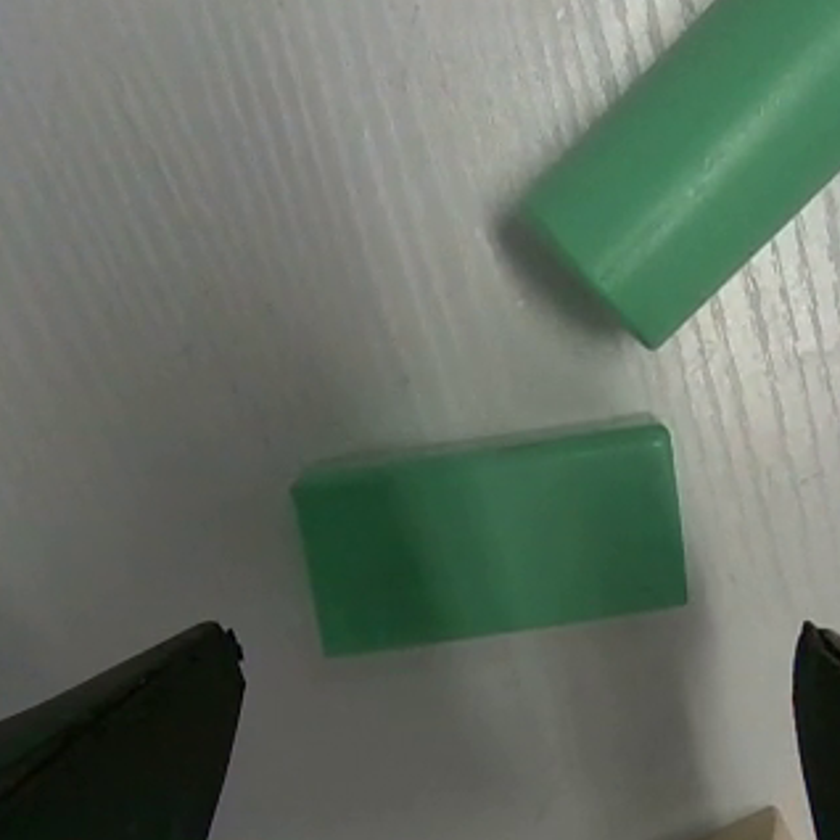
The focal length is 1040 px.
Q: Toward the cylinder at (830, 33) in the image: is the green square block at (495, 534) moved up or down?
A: Up
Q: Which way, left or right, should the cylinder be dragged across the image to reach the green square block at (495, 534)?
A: Left
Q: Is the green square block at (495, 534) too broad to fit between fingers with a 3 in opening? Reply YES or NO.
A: NO
